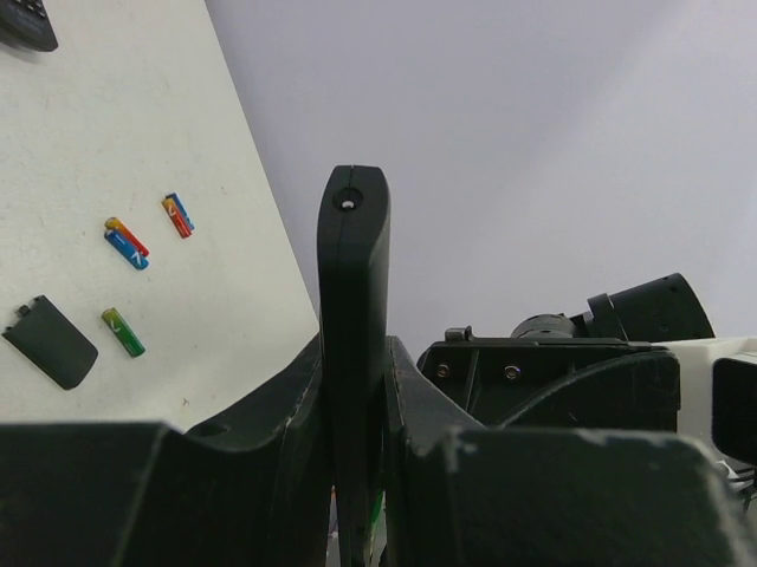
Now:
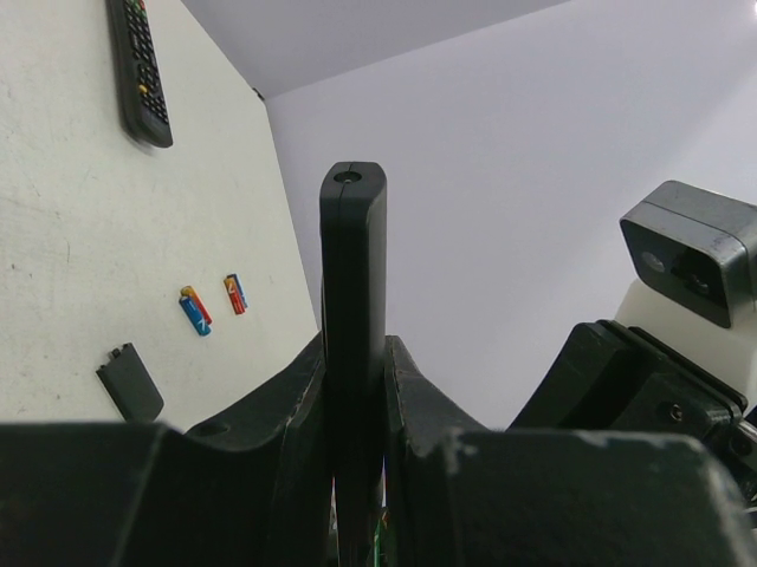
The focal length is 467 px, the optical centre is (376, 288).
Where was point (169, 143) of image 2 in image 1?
[53, 44]
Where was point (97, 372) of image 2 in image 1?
[4, 335]
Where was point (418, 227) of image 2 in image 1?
[384, 115]
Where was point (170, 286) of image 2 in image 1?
[90, 220]
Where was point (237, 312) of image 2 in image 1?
[182, 235]
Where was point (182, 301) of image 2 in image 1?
[108, 236]
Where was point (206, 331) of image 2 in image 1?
[143, 264]
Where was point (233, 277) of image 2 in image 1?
[172, 197]
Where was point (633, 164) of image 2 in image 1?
[625, 21]
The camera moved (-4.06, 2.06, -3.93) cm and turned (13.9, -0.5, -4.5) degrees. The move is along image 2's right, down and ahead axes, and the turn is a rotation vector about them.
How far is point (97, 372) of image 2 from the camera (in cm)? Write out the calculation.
Match in image 1: (4, 335)
Lens distortion: small
Corrected for the turn = (4, 335) rotated by (-13.9, 0.5, 4.5) degrees = (-14, 422)
Shift in x = -14 - 97 = -111 px
Pixels from centre = -14 - 376 = -390 px
Depth = (focal length * move right - pixels from centre * move ahead) / shift = (467 * (-4.06) - (-390) * (-3.93)) / (-111) = (-1896.02 - 1532.7) / (-111) = -3428.72 / (-111) = 30.9 cm
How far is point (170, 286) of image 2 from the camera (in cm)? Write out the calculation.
Match in image 1: (90, 220)
Lens distortion: small
Corrected for the turn = (90, 220) rotated by (-13.9, 0.5, 4.5) degrees = (100, 312)
Shift in x = 100 - 170 = -70 px
Pixels from centre = 100 - 376 = -276 px
Depth = (focal length * move right - pixels from centre * move ahead) / shift = (467 * (-4.06) - (-276) * (-3.93)) / (-70) = (-1896.02 - 1084.68) / (-70) = -2980.7 / (-70) = 42.6 cm
